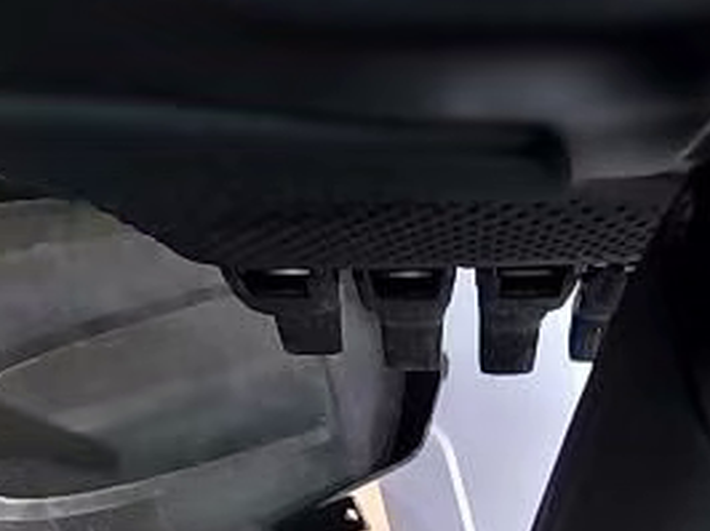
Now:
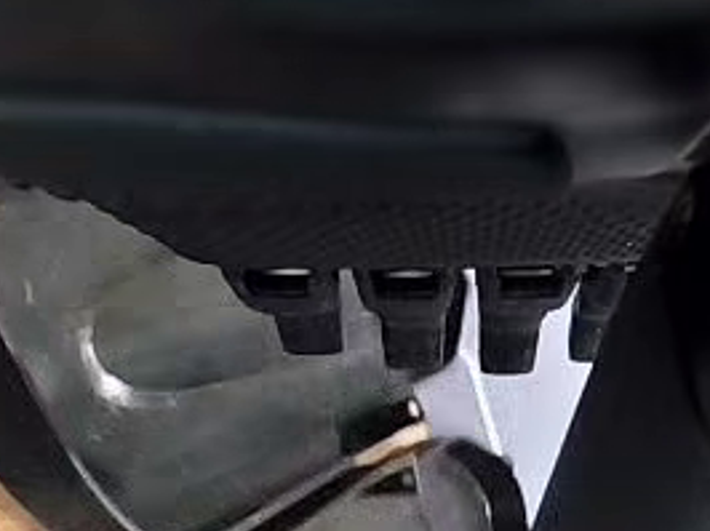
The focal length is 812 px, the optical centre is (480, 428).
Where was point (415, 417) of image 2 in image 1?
[355, 524]
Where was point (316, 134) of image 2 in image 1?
on the gripper
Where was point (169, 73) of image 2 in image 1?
on the gripper
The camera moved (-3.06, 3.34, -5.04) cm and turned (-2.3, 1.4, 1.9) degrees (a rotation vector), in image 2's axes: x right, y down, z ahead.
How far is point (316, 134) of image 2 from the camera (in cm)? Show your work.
Same point in image 1: it moves with the camera, so can't triangulate
Depth by eye: about 5.7 cm
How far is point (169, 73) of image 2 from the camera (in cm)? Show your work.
Same point in image 1: it moves with the camera, so can't triangulate
Depth by eye: about 5.2 cm
